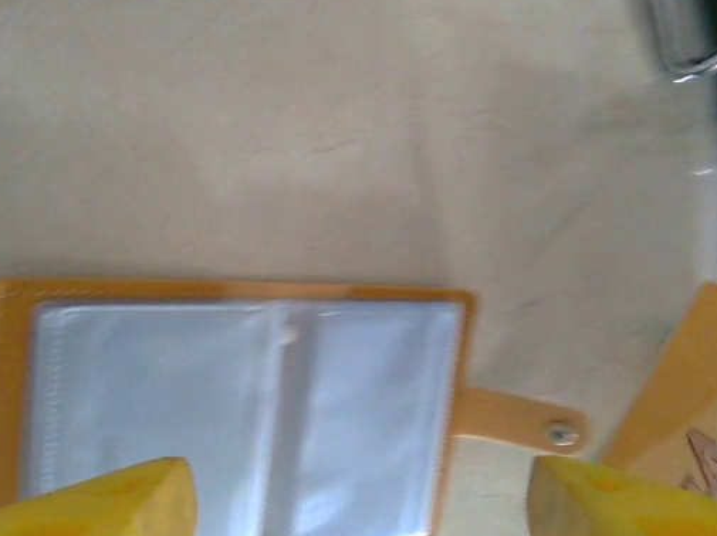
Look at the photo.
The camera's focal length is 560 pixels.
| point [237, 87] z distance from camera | 153 millimetres |
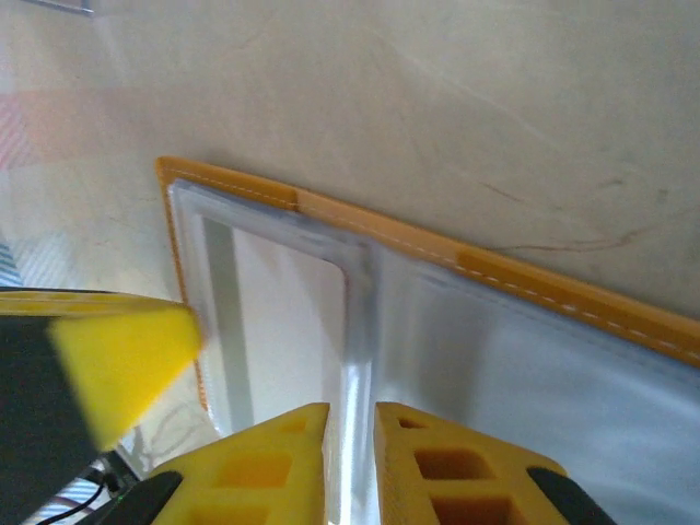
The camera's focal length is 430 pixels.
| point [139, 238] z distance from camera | 190 millimetres |
